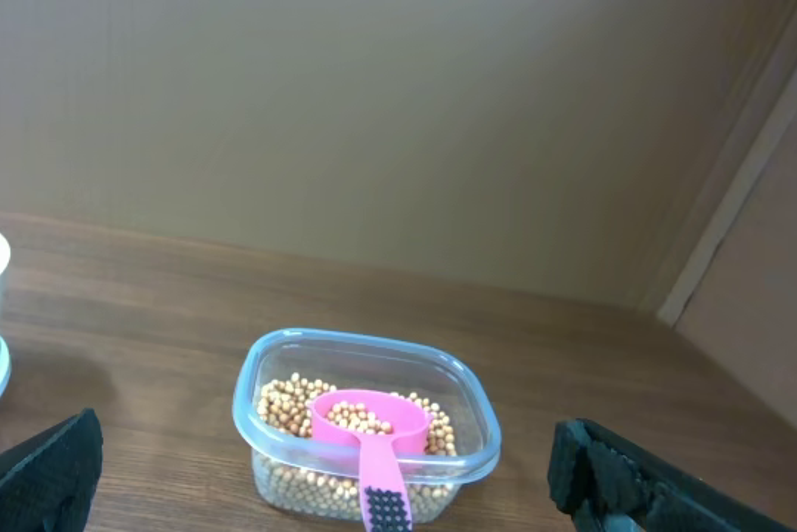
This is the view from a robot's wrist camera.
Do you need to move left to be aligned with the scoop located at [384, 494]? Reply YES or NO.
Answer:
NO
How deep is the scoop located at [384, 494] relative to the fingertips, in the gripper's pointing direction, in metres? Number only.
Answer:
0.077
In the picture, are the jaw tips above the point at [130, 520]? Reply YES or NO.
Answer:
YES
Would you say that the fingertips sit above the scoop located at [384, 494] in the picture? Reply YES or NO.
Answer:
YES
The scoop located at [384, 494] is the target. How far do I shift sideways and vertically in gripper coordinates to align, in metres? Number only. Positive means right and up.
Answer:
0.021, -0.107
